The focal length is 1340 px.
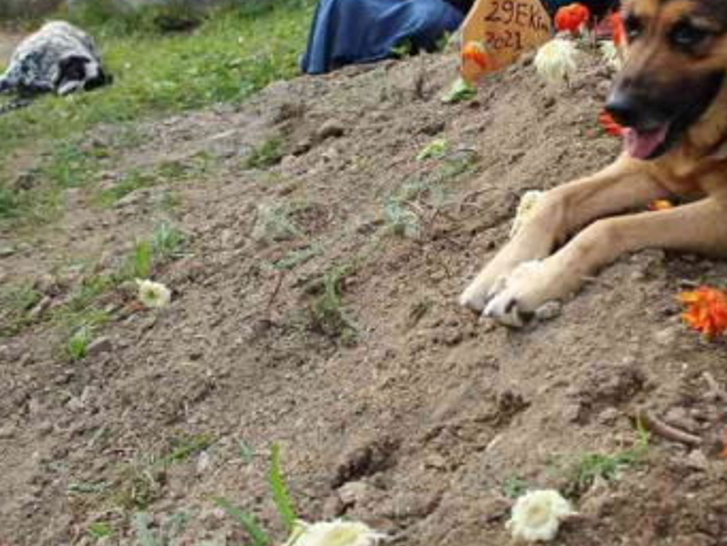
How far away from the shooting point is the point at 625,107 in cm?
338

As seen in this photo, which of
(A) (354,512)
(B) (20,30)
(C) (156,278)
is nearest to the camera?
(A) (354,512)

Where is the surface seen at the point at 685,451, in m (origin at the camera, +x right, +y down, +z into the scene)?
(0.69, 0.38, 2.86)

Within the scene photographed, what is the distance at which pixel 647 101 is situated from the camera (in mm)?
3383

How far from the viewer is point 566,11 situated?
5214 millimetres

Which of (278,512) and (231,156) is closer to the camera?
(278,512)

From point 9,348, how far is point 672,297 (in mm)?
2578

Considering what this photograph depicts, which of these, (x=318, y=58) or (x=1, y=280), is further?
(x=318, y=58)

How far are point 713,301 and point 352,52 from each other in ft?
14.8

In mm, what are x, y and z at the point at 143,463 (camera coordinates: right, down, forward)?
(-599, 520, 3781)

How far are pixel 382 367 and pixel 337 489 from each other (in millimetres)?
510

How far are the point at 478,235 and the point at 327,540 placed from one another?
146cm

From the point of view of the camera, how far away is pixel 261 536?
306cm

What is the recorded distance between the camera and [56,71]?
9083mm

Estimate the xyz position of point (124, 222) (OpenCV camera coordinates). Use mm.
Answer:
(-1010, -218, 5782)

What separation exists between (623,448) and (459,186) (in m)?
1.83

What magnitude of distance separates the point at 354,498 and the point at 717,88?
143 cm

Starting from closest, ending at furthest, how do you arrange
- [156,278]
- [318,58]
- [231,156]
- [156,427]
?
[156,427], [156,278], [231,156], [318,58]

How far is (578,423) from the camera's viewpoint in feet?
9.87

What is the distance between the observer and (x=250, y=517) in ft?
10.4

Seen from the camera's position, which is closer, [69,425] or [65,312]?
[69,425]

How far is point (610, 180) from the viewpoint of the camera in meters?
3.76

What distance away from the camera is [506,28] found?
558 cm
